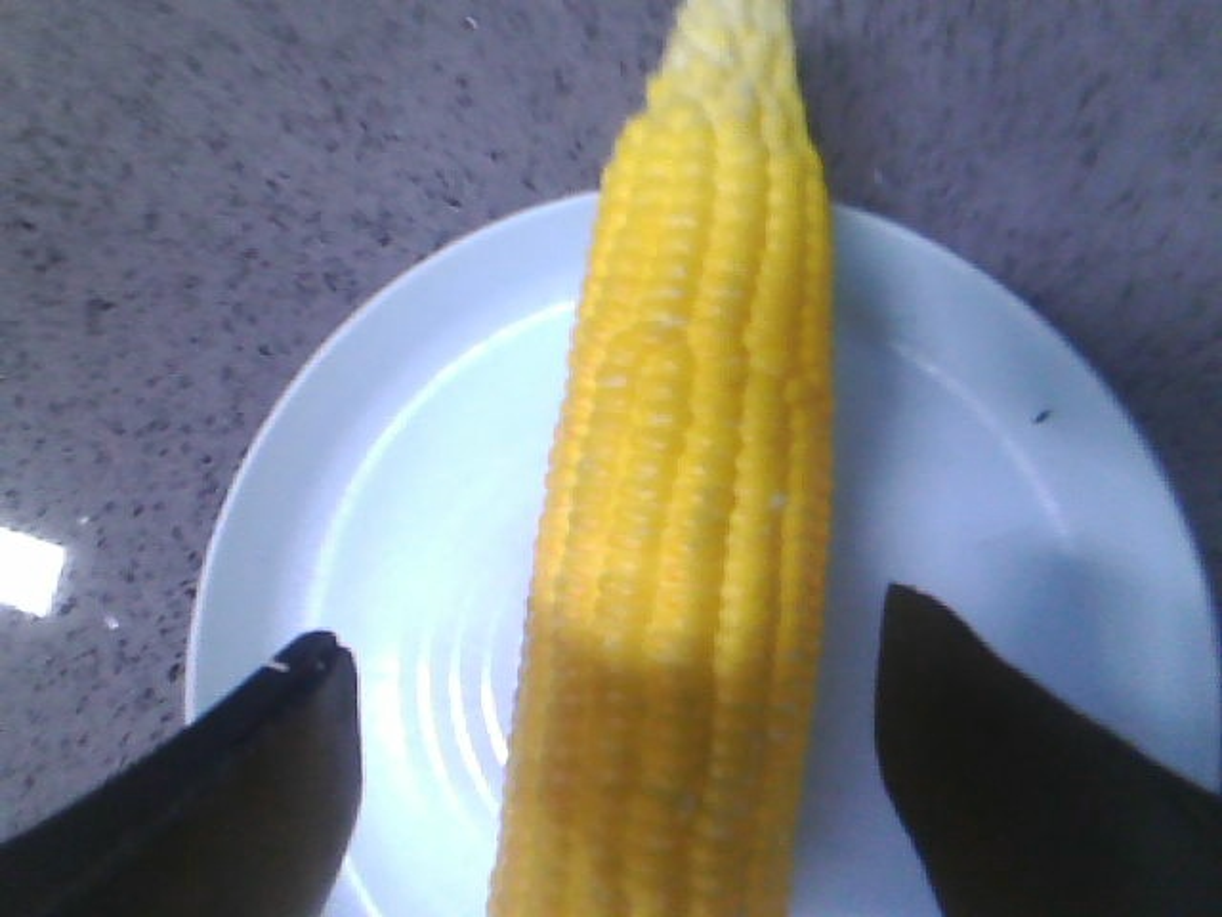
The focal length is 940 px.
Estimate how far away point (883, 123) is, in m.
0.190
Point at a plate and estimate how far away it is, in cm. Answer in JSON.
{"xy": [999, 488], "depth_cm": 17.1}
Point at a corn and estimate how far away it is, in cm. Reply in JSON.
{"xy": [676, 591], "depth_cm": 13.3}
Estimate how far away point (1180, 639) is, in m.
0.150
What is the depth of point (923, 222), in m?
0.185
